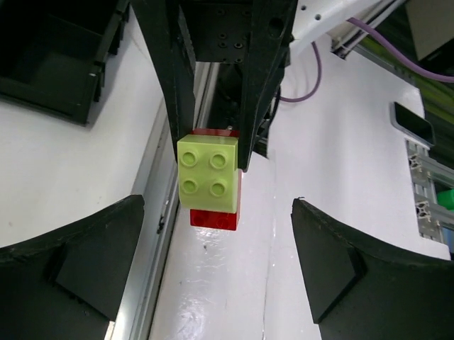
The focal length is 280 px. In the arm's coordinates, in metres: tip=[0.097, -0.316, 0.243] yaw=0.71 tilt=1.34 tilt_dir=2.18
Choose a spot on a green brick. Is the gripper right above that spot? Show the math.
Green brick: pixel (207, 157)
Going straight down, the gripper lands at: (207, 209)
Error right in the picture ≈ -0.008 m
Error up in the picture ≈ 0.023 m
Picture right, in the arm's axes = (cos(yaw), sin(yaw)) = (cos(0.71), sin(0.71)) = (0.758, 0.652)
Picture up, in the arm's axes = (-sin(yaw), cos(yaw)) = (-0.652, 0.758)
Move = error right * picture right + error up * picture up = -0.008 * (0.758, 0.652) + 0.023 * (-0.652, 0.758) = (-0.021, 0.012) m
Goal = tip + move = (0.097, -0.316) + (-0.021, 0.012) = (0.076, -0.304) m
Distance to move = sqrt((-0.021)^2 + 0.012^2) = 0.024 m
Lined up (within 0.02 m)? 0.024 >= 0.02, so no
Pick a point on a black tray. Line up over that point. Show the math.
Black tray: pixel (57, 42)
Going straight down, the gripper lands at: (207, 209)
Error right in the picture ≈ -0.161 m
Error up in the picture ≈ 0.281 m
Picture right, in the arm's axes = (cos(yaw), sin(yaw)) = (cos(0.71), sin(0.71)) = (0.758, 0.652)
Picture up, in the arm's axes = (-sin(yaw), cos(yaw)) = (-0.652, 0.758)
Move = error right * picture right + error up * picture up = -0.161 * (0.758, 0.652) + 0.281 * (-0.652, 0.758) = (-0.305, 0.108) m
Goal = tip + move = (0.097, -0.316) + (-0.305, 0.108) = (-0.208, -0.208) m
Distance to move = sqrt((-0.305)^2 + 0.108^2) = 0.324 m
Already lined up (within 0.02 m)? 0.324 >= 0.02, so no
